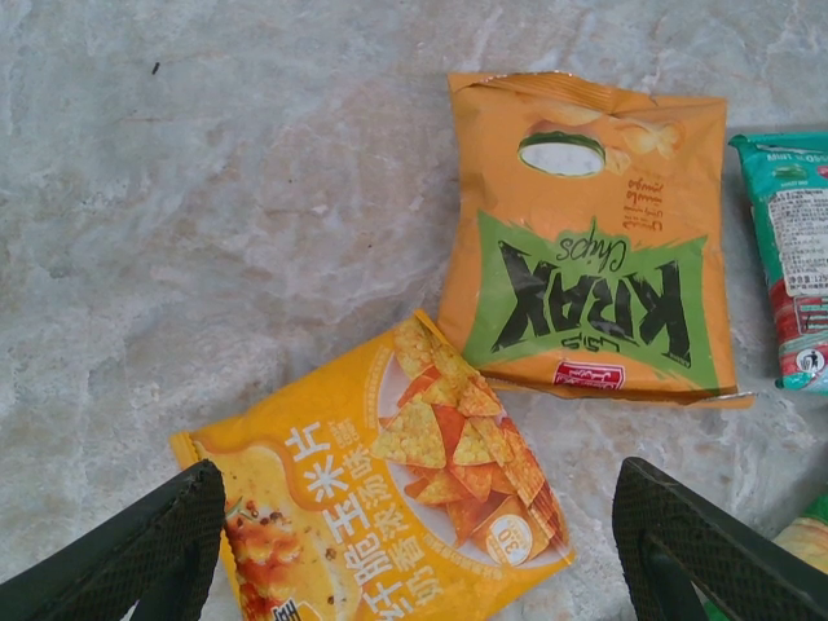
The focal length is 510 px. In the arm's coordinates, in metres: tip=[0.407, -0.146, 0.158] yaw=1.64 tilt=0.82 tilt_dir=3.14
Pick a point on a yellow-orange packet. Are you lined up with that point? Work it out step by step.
Yellow-orange packet: pixel (351, 519)
Going straight down, the gripper lands at: (395, 490)
Error right in the image ≈ -0.019 m
Error up in the image ≈ -0.012 m
Image right, in the arm's axes = (cos(yaw), sin(yaw)) = (cos(1.64), sin(1.64)) = (-0.069, 0.998)
Image up, in the arm's axes = (-sin(yaw), cos(yaw)) = (-0.998, -0.069)
Move = error right * image right + error up * image up = -0.019 * (-0.069, 0.998) + (-0.012) * (-0.998, -0.069) = (0.013, -0.018) m
New position = tip + move = (0.407, -0.146) + (0.013, -0.018) = (0.420, -0.164) m
Length of the move = sqrt(0.013^2 + (-0.018)^2) = 0.022 m
Lined up (within 0.02 m)? 0.022 >= 0.02, so no
